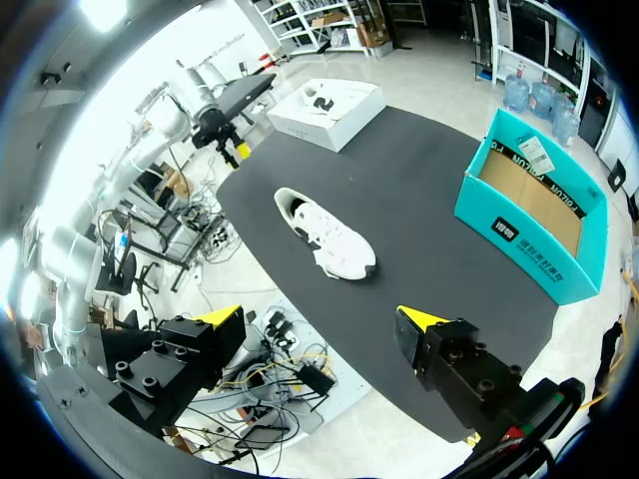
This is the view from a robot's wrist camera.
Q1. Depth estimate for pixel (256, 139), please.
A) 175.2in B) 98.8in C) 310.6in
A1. B) 98.8in

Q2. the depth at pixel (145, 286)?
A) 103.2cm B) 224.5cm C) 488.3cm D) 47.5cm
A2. B) 224.5cm

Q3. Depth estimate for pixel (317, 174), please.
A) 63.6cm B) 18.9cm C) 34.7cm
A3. A) 63.6cm

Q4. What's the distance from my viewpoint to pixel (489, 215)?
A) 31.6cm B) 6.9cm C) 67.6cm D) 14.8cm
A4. A) 31.6cm

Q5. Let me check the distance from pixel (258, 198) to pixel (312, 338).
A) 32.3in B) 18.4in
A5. A) 32.3in

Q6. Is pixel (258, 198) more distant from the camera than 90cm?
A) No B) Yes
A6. A) No

